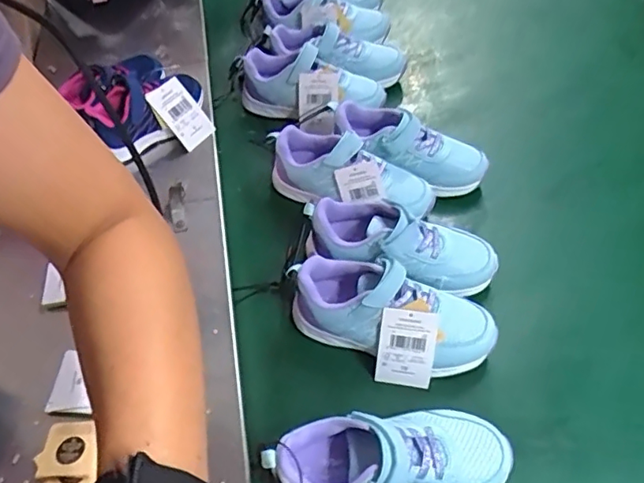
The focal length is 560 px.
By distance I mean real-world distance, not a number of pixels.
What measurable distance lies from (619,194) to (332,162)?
1.061 ft

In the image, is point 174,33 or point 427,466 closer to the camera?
point 427,466

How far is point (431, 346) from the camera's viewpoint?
49.4 cm

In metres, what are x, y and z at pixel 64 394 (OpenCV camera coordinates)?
(-0.221, 0.131, 0.481)

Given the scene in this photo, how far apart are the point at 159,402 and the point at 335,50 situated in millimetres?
595

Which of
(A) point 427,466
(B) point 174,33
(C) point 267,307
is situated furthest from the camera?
(B) point 174,33

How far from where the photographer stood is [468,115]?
2.390 ft

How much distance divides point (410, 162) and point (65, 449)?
0.433 meters

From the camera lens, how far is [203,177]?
0.645m

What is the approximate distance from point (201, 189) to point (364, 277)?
229 millimetres

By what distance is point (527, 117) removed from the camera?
0.751m

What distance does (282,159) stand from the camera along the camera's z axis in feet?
2.063

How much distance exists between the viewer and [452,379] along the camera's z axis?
50.9cm

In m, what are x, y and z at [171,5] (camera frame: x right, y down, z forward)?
(-0.255, -0.400, 0.949)

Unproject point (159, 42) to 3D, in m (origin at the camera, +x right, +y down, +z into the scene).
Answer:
(-0.281, -0.344, 0.968)

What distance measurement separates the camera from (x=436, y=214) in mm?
642

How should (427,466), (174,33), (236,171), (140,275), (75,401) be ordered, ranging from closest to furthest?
(140,275)
(427,466)
(75,401)
(236,171)
(174,33)

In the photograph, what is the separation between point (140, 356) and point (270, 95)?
54.0 cm

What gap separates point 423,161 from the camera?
0.621m

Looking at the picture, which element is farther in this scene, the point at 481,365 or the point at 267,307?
the point at 267,307

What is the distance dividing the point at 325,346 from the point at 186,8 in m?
0.662

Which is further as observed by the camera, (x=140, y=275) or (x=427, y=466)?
(x=427, y=466)

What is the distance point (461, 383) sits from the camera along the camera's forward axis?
1.669ft
